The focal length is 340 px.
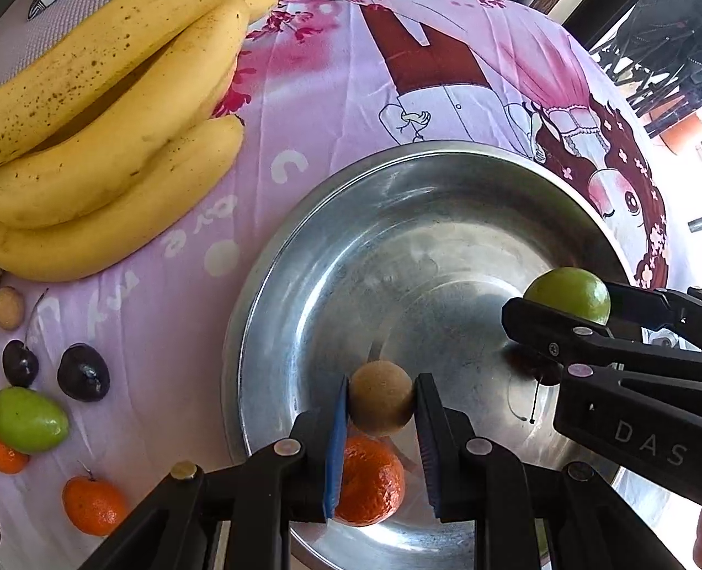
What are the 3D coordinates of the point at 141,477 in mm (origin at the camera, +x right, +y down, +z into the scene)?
(-110, 96, 129)

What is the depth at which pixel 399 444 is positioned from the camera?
0.493ft

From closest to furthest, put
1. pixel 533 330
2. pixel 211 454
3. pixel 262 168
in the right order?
pixel 533 330 < pixel 211 454 < pixel 262 168

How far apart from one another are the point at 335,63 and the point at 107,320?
0.206 m

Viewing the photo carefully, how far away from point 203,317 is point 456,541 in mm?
178

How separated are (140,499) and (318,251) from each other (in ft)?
0.526

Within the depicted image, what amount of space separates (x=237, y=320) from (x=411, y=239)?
0.311ft

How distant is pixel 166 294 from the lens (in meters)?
0.150

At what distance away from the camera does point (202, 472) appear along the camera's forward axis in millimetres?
65

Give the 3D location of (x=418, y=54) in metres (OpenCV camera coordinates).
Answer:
(0.046, -0.170, 0.203)

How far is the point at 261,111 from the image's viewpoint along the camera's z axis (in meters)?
0.178

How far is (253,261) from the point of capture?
0.514 feet

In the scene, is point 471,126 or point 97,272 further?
point 471,126

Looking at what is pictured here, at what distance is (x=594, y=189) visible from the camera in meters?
0.195

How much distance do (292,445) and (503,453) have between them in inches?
1.99

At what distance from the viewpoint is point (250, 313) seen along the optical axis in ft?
0.400

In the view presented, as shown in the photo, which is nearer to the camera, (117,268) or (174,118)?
(174,118)

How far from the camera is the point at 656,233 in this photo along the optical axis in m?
0.199

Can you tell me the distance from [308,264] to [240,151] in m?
0.084

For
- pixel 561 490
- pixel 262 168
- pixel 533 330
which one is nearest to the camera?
pixel 561 490

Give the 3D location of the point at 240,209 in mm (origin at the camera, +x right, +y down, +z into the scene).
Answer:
(-56, -38, 163)

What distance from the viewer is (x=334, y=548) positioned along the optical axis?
11.6cm

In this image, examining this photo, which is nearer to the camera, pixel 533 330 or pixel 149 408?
pixel 533 330
